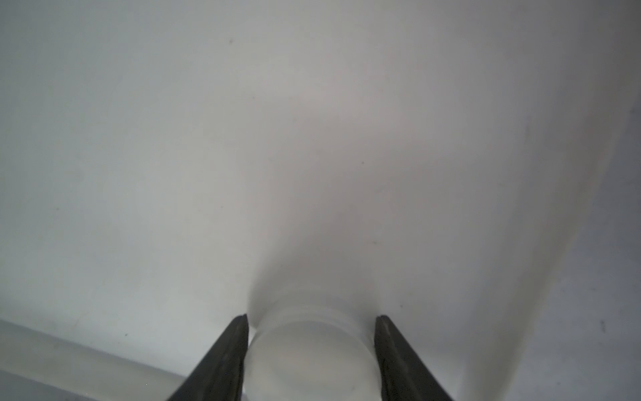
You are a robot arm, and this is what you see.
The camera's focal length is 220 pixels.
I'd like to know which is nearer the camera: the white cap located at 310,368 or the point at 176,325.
The white cap located at 310,368
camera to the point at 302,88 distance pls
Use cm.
Roughly 8.2 cm
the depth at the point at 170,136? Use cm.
Roughly 8.8 cm
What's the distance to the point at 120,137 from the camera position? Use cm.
Roughly 8.9 cm
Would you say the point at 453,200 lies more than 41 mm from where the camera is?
Yes
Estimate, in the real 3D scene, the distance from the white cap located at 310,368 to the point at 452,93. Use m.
Roughly 0.100 m
